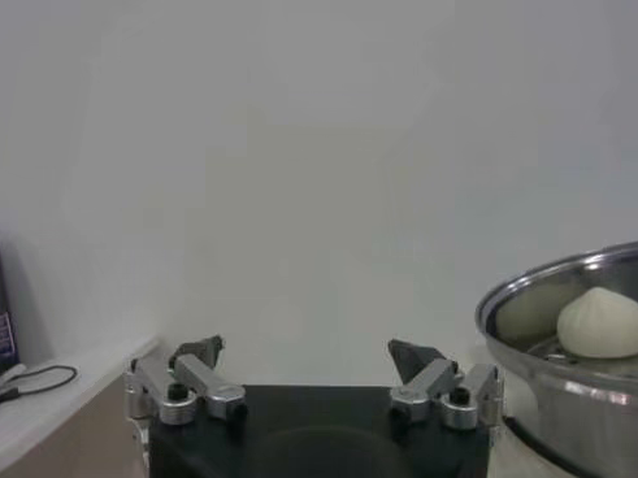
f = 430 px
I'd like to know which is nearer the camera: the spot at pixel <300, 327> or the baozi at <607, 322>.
the baozi at <607, 322>
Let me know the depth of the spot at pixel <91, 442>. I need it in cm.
about 75.7 cm
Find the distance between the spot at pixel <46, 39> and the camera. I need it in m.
about 0.695 m
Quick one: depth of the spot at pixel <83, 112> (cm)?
about 70.0 cm
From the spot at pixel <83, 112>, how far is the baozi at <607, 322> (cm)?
about 78.0 cm
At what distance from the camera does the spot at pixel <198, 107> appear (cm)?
about 67.9 cm
